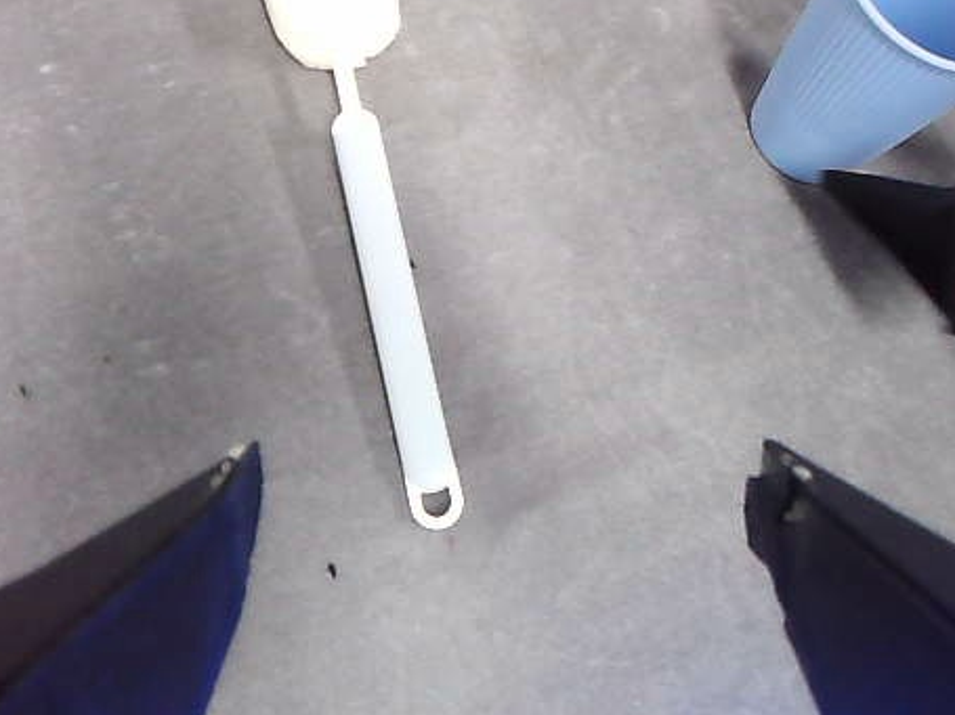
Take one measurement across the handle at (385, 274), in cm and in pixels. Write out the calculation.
Physical size ≈ 16.9 cm
Edges: (348, 105), (442, 527)
Apparent size = √((442 − 348)² + (527 − 105)²) = 432 px
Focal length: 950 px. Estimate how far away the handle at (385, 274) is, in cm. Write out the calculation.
Distance from the camera = focal length × physical size / apparent size = 950 × 16.9 / 432 = 37.2 cm
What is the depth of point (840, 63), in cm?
37.0
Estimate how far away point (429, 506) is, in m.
0.349
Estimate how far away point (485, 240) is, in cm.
40.1
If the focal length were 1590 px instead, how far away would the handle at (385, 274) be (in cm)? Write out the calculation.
Distance from the camera = focal length × physical size / apparent size = 1590 × 16.9 / 432 = 62.2 cm
